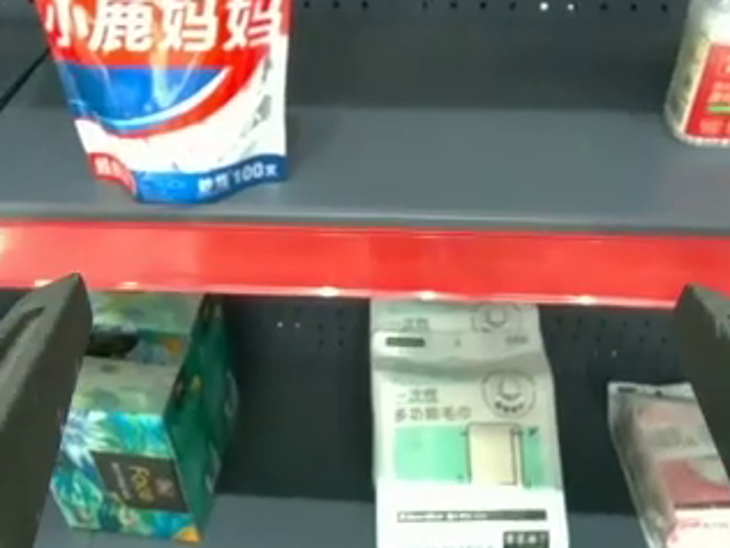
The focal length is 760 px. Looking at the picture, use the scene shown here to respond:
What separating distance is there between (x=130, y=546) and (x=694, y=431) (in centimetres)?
57.8

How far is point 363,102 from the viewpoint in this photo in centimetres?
53.0

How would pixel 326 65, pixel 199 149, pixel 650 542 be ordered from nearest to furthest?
pixel 199 149, pixel 326 65, pixel 650 542

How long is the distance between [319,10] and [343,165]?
0.254 meters

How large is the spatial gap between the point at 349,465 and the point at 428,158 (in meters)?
0.441

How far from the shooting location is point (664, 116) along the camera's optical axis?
506mm

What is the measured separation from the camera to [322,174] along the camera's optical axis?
44.9 cm

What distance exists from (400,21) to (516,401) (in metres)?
0.358

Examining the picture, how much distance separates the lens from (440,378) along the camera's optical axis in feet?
2.415

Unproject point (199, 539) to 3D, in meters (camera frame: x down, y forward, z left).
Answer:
(0.267, 0.734, 0.166)

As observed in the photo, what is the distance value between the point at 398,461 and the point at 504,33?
382mm

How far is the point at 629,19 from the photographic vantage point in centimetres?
64.1

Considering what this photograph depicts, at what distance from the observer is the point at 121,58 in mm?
398

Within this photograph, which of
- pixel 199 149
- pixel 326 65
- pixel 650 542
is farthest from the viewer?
pixel 650 542

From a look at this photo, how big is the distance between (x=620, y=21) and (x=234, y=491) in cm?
56.6

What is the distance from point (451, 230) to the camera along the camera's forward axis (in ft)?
1.343

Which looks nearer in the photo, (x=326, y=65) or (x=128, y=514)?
(x=326, y=65)

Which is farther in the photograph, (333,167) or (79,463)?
(79,463)

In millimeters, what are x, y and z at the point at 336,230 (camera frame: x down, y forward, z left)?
(-22, 414, 16)

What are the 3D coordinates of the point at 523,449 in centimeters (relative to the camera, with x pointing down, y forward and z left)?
(16.7, 71.2, -14.9)

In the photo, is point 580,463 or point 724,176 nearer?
point 724,176

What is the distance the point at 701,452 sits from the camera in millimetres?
740

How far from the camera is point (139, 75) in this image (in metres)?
0.399
